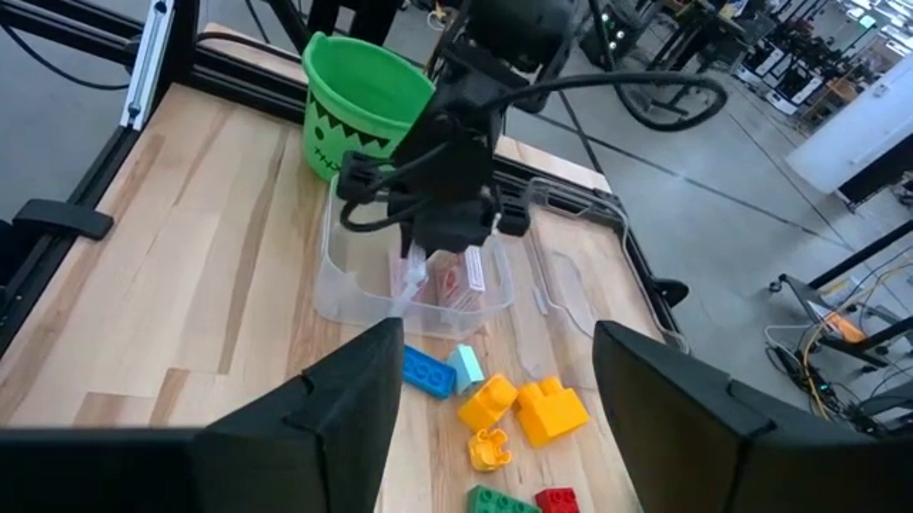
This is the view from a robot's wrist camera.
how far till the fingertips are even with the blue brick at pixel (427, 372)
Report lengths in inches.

11.5 inches in the pointing direction.

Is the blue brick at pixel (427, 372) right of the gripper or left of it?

From what I can see, left.

